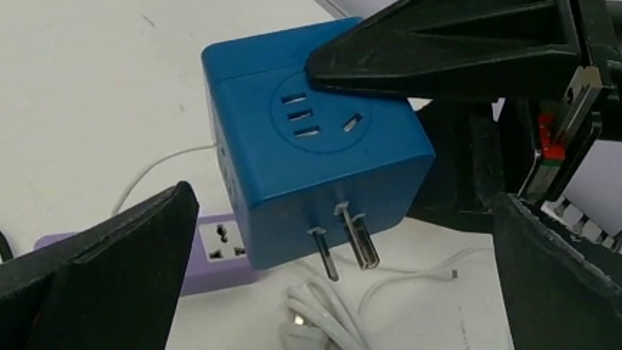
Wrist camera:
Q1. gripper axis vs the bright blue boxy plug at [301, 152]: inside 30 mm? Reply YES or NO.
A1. YES.

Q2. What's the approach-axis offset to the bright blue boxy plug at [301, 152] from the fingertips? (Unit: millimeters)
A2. 18 mm ahead.

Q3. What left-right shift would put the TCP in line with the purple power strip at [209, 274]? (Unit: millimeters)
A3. 109 mm to the left, approximately.

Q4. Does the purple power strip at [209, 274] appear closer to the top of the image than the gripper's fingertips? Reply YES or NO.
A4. NO.

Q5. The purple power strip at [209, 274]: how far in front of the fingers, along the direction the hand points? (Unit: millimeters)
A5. 100 mm forward.

